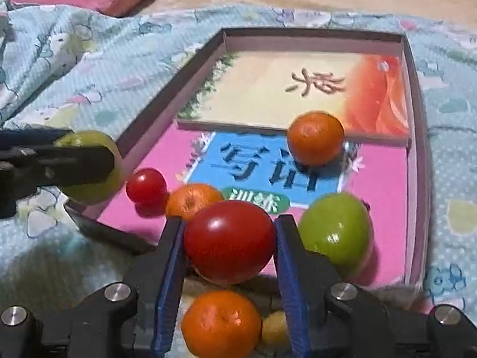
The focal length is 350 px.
[request] If the robot picked up the glossy red tomato at pixel 228,241, which horizontal direction would it need to carry it to reach the green round fruit at pixel 335,225?
[reply] right
[request] Is the glossy red tomato at pixel 228,241 less broad than 1.8 centimeters?
[reply] nope
[request] From the camera's point of view, does the glossy red tomato at pixel 228,241 need to move closer or farther to get to the green round fruit at pixel 335,225?
[reply] farther
